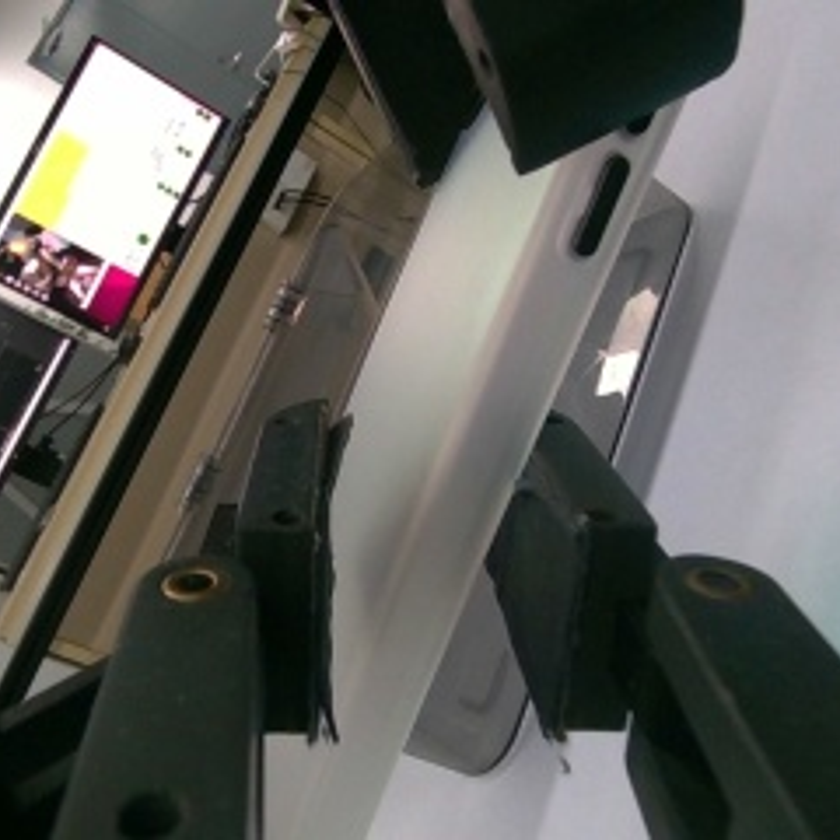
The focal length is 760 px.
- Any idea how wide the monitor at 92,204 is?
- 1.1 feet.
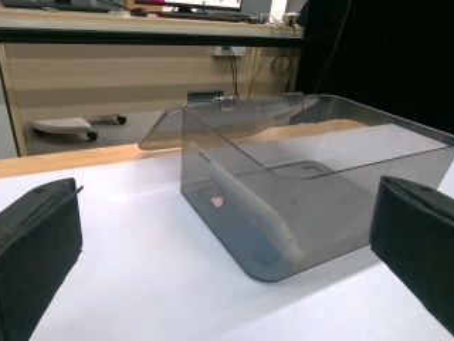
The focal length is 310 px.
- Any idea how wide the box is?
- 0.8 feet.
